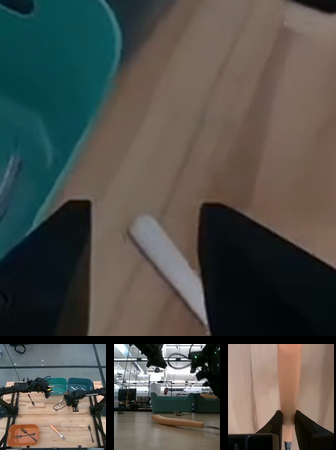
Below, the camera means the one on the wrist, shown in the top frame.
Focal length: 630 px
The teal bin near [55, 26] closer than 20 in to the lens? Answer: yes
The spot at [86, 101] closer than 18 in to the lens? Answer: yes
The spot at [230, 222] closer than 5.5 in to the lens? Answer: yes
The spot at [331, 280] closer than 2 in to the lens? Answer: no
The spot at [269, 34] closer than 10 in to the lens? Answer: no
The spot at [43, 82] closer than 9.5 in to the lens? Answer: no
